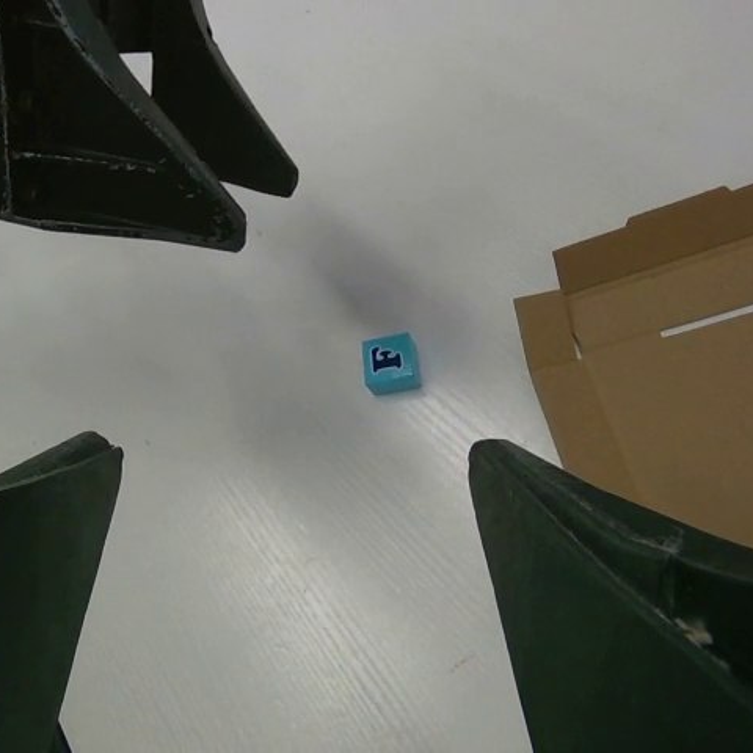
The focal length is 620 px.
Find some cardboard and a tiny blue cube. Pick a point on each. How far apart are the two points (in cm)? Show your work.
Cardboard: at (687, 422), depth ≈ 30.0 cm
Tiny blue cube: at (388, 356), depth ≈ 35.7 cm
Offset in the image plane ≈ 14.4 cm
Depth offset = 35.7 - 30.0 = 5.7 cm
Distance = √(offset in the image plane² + depth offset²) = √(14.4² + 5.7²) = 15.5 cm
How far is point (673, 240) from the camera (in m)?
0.322
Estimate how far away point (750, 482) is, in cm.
28.1
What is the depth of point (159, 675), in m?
0.357
